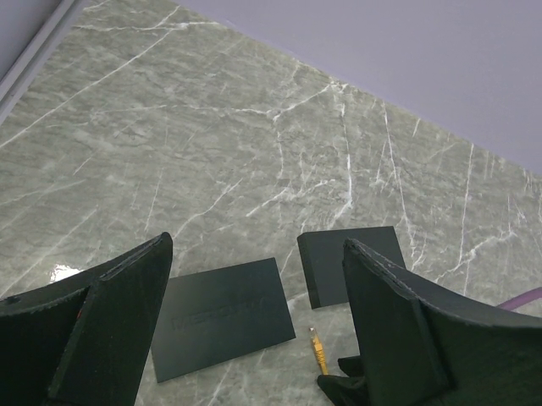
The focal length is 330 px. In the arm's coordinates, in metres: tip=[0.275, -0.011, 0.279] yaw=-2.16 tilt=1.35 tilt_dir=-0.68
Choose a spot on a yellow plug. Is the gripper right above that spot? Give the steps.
Yellow plug: pixel (317, 346)
Where the gripper would land: (178, 313)
Error right in the image ≈ 0.176 m
Error up in the image ≈ -0.026 m
Image right, in the arm's axes = (cos(yaw), sin(yaw)) = (cos(-2.16), sin(-2.16)) = (-0.556, -0.831)
Image up, in the arm's axes = (-sin(yaw), cos(yaw)) = (0.831, -0.556)
Move = error right * image right + error up * image up = 0.176 * (-0.556, -0.831) + (-0.026) * (0.831, -0.556) = (-0.119, -0.132) m
Goal = tip + move = (0.275, -0.011) + (-0.119, -0.132) = (0.156, -0.143) m
Length of the move = sqrt((-0.119)^2 + (-0.132)^2) = 0.178 m
Lined up (within 0.02 m)? 0.178 >= 0.02, so no
